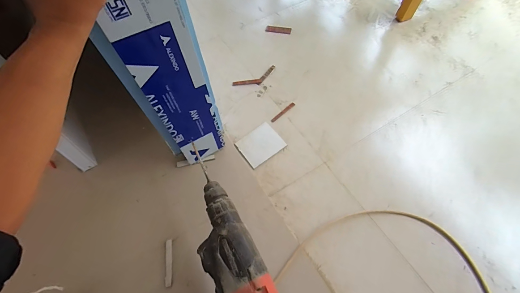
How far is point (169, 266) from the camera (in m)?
0.547
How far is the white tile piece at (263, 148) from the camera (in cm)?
69.2
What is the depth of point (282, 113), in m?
0.745
